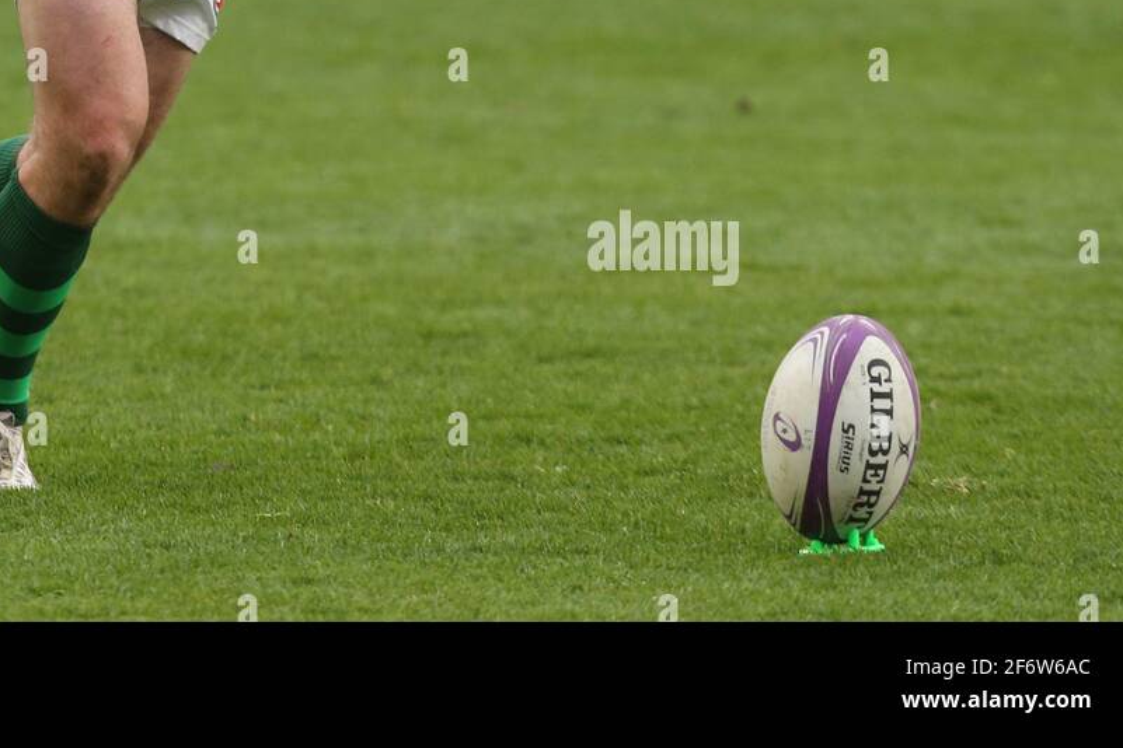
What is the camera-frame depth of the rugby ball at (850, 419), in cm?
494.5
